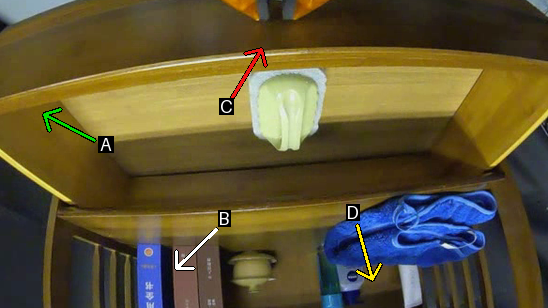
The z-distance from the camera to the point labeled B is forty-three centimetres.
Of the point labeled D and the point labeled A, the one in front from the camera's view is the point labeled A.
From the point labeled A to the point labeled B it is thirty-two centimetres.
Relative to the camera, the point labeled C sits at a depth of thirteen centimetres.
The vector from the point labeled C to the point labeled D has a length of sixty centimetres.
